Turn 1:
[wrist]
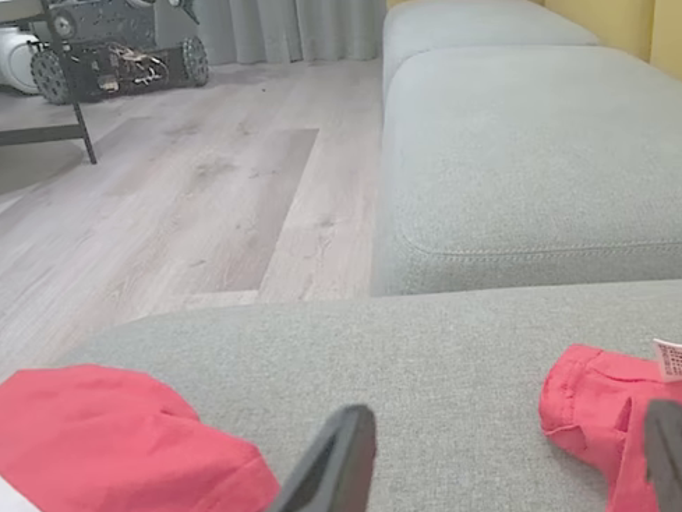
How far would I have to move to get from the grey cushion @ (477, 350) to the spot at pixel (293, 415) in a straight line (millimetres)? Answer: 113mm
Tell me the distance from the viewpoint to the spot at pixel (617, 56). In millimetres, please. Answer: 1362mm
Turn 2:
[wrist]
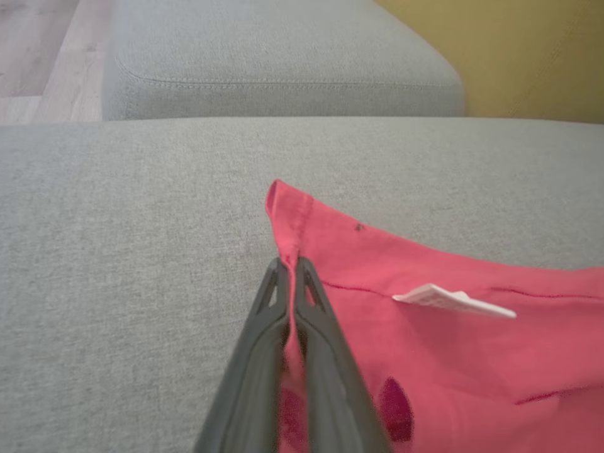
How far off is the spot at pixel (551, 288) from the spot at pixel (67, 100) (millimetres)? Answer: 1126mm
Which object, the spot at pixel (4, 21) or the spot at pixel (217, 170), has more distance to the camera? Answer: the spot at pixel (4, 21)
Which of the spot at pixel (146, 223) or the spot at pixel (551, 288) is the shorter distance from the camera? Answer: the spot at pixel (551, 288)
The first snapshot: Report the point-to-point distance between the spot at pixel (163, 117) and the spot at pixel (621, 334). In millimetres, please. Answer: 2618mm
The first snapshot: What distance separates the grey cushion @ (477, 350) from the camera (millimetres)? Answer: 400mm
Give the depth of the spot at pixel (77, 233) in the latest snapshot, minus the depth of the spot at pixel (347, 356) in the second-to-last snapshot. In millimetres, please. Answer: -272mm
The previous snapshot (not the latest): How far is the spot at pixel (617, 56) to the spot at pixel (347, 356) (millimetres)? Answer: 1187mm
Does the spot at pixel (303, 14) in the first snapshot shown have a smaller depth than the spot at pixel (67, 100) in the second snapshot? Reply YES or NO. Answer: NO
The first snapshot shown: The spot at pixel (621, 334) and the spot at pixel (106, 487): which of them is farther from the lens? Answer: the spot at pixel (621, 334)
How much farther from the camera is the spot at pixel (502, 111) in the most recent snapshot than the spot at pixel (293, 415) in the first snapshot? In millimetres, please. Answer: 170mm
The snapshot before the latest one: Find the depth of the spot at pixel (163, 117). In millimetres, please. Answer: 2828mm
